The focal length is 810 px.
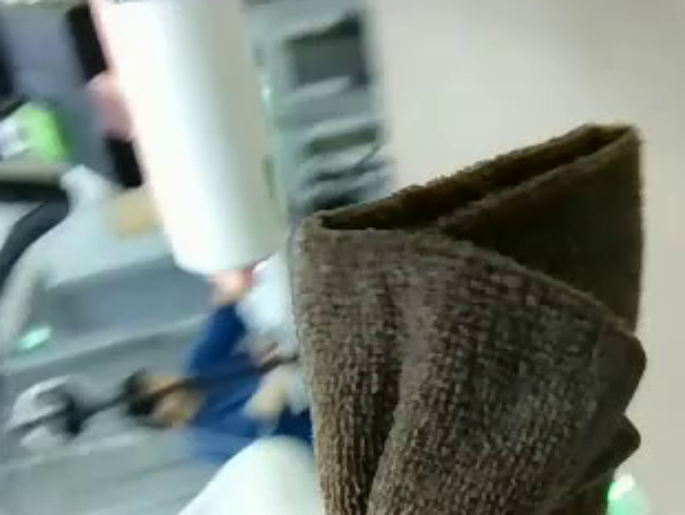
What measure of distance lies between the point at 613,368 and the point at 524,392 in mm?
14

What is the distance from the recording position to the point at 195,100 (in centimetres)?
24.7

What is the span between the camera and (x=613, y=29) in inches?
15.06

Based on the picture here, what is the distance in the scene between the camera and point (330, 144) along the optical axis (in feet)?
7.921

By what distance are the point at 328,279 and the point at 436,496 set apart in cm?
3.6

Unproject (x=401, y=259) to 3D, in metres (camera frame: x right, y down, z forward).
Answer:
(0.008, 0.000, 0.114)

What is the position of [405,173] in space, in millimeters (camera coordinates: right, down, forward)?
(59, -79, 750)

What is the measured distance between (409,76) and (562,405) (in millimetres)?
581

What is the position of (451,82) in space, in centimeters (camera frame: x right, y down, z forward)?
(8.3, -13.1, 59.4)

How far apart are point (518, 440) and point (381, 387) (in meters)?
0.022

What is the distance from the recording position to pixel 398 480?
0.385 ft

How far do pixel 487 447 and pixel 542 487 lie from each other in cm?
1.1

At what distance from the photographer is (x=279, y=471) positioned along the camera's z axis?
2.348 ft

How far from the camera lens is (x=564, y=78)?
0.442 metres

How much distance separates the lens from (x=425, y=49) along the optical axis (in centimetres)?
62.2

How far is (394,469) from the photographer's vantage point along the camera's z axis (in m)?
0.118

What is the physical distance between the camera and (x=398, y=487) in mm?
117
